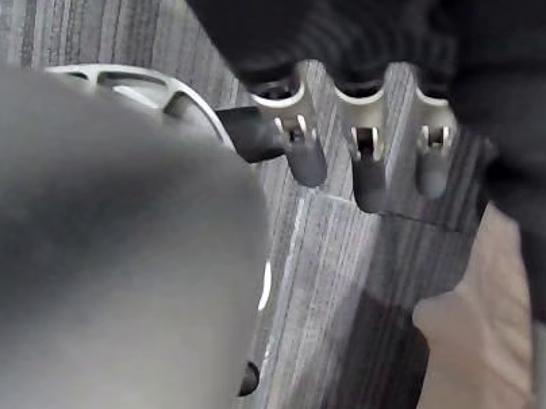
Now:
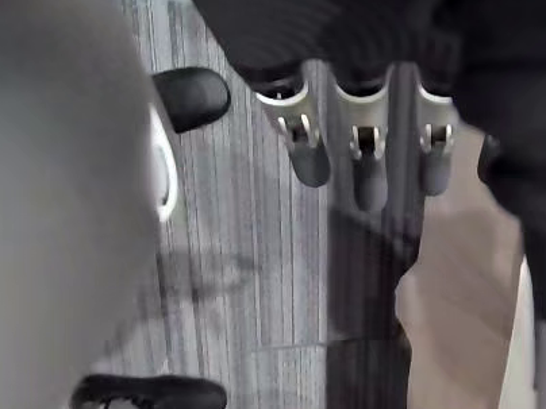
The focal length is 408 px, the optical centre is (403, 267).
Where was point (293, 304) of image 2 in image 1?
hidden
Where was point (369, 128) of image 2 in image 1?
on the gripper
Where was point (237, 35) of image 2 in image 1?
on the gripper
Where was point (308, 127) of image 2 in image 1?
on the gripper
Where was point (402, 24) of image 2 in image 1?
on the gripper
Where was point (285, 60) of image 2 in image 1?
on the gripper
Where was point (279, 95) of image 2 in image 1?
on the gripper
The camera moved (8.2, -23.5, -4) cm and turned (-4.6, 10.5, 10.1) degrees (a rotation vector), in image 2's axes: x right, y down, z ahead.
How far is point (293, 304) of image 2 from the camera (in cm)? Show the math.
Match in image 1: hidden, so can't triangulate
Estimated depth ~ 68.1 cm
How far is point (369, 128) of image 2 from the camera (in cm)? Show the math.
Match in image 1: it moves with the camera, so can't triangulate
Estimated depth ~ 15.0 cm
